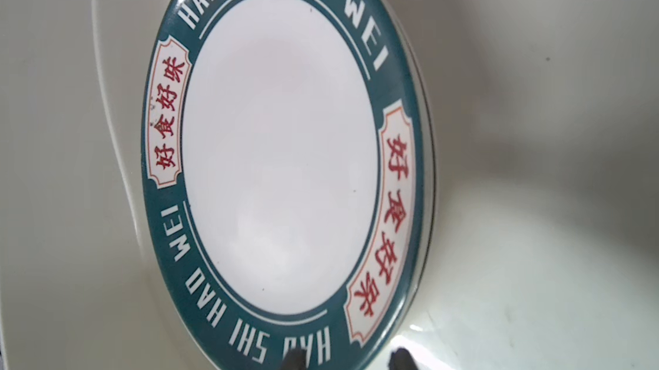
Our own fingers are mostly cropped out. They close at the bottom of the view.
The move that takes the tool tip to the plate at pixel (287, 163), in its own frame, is 2.4 cm left, 0.1 cm up and 9.1 cm forward.
